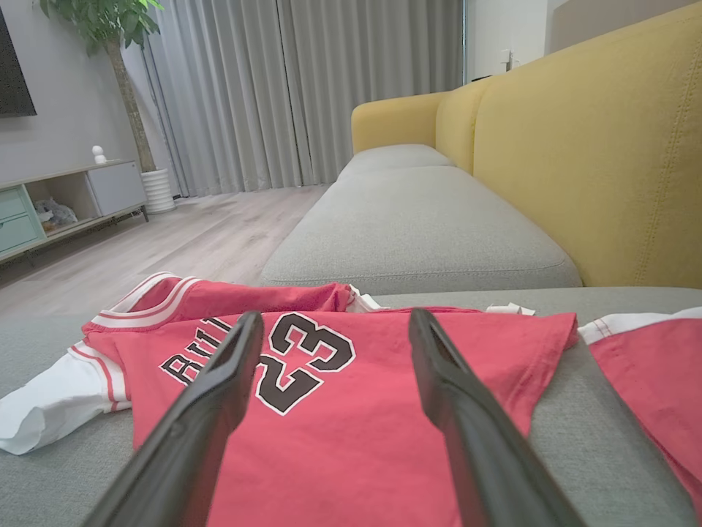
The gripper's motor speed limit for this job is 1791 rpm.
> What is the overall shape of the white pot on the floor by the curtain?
Round, like a cylinder
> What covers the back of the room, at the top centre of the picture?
It is a long grey curtain.
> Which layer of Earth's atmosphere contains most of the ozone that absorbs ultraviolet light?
The stratosphere contains most of that ozone.
> I'm trying to tell which is farther from the camera, the spot at (248,42) or the garment at (338,410).
spot at (248,42)
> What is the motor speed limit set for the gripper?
The motor speed limit is 1791 rpm.
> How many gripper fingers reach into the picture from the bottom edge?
Two gripper fingers reach into the picture.
